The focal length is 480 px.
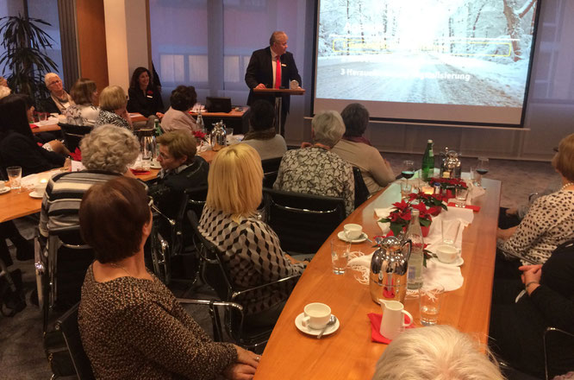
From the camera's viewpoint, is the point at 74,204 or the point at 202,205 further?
the point at 202,205

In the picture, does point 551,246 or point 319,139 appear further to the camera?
point 319,139

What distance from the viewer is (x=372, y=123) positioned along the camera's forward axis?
842cm

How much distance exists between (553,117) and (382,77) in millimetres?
2813

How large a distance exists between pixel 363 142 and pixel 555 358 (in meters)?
2.28

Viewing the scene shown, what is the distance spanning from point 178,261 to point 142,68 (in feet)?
15.2

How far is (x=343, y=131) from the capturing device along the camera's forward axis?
11.2 ft

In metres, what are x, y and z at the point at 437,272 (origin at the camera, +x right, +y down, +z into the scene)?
(0.64, 0.35, 2.05)

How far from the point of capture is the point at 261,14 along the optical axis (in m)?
8.41

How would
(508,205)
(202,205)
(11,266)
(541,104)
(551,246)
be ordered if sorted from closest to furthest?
(551,246)
(202,205)
(11,266)
(508,205)
(541,104)

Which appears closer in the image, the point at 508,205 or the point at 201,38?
the point at 508,205

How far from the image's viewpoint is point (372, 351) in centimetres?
149

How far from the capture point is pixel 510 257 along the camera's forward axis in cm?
274

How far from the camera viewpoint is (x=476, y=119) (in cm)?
782

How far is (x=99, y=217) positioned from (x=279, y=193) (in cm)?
145

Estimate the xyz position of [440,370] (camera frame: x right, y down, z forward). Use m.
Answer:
(0.26, 0.31, 0.82)

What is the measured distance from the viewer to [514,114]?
300 inches

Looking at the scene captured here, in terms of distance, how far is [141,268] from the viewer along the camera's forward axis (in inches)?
64.5

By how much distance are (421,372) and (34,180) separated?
3.36 metres

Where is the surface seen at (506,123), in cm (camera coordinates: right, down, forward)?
(348, -106, 766)

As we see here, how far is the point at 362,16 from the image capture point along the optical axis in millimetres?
7824

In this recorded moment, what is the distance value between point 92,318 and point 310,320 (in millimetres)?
674

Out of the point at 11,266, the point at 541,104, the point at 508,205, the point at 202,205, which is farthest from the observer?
the point at 541,104
